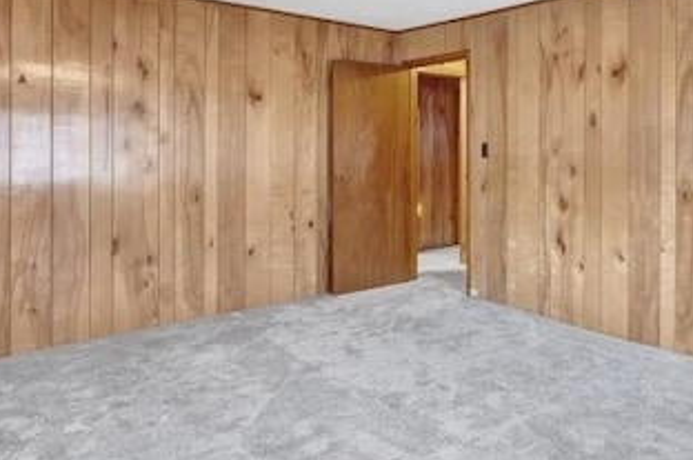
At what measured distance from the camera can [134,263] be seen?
177 inches

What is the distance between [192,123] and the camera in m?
4.58

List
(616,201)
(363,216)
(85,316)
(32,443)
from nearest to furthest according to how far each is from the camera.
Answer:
1. (32,443)
2. (616,201)
3. (85,316)
4. (363,216)

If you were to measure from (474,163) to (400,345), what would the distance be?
176 centimetres

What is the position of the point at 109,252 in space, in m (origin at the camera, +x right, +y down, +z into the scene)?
(-1.52, 0.11, 4.42)

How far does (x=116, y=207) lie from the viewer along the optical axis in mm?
4413

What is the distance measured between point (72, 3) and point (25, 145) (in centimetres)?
96

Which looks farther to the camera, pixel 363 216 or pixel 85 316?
pixel 363 216

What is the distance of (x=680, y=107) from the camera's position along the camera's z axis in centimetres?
324

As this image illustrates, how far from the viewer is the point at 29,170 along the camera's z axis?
413 cm

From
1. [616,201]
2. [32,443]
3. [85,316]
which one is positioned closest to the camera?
[32,443]

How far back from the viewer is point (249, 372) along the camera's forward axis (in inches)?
139

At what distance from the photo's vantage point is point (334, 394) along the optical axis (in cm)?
314

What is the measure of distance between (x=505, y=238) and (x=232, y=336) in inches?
83.0

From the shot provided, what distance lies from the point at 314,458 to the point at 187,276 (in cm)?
245

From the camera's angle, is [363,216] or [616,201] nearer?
[616,201]

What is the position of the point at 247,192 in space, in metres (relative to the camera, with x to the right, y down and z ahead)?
(-0.72, -0.32, 4.87)

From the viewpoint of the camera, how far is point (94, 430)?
296 cm

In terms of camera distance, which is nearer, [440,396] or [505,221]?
[440,396]

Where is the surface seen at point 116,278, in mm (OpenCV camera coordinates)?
(-1486, 291, 4454)

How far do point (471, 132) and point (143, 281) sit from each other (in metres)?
2.68

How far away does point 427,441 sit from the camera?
258 centimetres

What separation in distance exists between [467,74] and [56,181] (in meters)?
3.04
